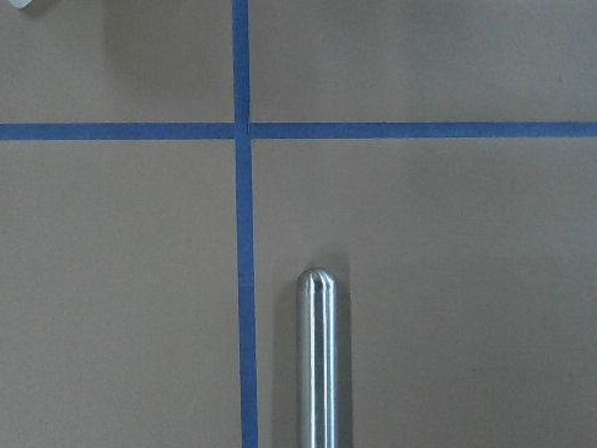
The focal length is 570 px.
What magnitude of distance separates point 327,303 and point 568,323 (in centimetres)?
16.1

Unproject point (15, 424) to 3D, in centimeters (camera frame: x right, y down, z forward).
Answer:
(-16.4, 11.6, 32.6)

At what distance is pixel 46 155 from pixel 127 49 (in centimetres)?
7.9

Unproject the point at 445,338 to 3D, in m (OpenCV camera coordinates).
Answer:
(0.092, 0.072, 0.362)

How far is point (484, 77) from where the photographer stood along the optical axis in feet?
1.209

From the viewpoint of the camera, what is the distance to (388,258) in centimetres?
35.8

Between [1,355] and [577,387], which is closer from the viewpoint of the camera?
[1,355]

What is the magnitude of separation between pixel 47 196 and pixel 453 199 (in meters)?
0.247

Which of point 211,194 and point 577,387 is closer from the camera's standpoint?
point 211,194

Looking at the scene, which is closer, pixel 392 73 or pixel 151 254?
pixel 151 254

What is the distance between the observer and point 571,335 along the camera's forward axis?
374 millimetres

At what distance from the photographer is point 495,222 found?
36.8 centimetres

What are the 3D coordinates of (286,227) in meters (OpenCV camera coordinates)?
(-0.007, 0.002, 0.350)

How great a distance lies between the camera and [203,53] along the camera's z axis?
34.4 centimetres

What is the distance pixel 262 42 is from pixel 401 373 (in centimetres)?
22.2

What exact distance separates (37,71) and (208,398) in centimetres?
21.8

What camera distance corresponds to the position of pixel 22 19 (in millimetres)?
330

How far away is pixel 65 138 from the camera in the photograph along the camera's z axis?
332 millimetres

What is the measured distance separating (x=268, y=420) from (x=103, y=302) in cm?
12.2

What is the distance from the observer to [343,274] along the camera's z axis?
354mm

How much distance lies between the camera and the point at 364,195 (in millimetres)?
357
